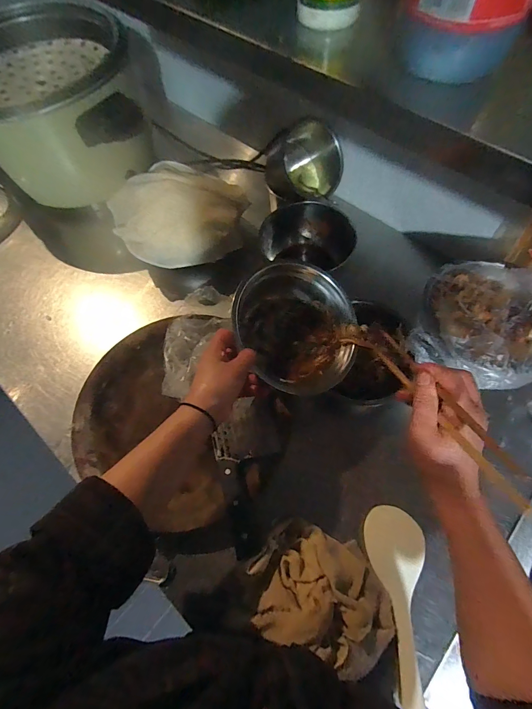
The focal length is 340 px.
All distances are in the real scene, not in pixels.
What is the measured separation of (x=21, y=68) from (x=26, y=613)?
111.5 cm

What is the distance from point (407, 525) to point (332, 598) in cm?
15.2

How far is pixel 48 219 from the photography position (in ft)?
2.876

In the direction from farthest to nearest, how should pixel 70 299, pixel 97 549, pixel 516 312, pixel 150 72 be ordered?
pixel 150 72, pixel 70 299, pixel 516 312, pixel 97 549

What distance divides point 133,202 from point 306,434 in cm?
56.0

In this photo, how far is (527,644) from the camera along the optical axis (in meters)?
0.269

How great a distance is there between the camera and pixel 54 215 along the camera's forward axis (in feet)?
2.871

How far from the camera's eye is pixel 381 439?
558mm

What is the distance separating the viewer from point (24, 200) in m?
0.855

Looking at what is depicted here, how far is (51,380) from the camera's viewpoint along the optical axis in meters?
0.619

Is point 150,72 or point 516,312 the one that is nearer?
point 516,312

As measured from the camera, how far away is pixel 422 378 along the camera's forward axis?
1.104 ft

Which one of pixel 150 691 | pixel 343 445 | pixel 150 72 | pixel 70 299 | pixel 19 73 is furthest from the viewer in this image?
pixel 150 72

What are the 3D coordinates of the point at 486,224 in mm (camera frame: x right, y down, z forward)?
(398, -234, 606)

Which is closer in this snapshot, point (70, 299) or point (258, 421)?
point (258, 421)

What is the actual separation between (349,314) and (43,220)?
2.780 feet

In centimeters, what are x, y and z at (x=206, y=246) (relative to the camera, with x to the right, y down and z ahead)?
(-11.4, -20.6, 64.0)

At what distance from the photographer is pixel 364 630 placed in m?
0.412

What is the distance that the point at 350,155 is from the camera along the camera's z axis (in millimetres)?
703

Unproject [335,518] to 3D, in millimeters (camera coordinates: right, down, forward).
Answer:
(106, 248, 506)

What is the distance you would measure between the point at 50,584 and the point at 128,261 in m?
0.933

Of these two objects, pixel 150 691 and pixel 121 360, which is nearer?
pixel 150 691

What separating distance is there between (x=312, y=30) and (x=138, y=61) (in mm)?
891
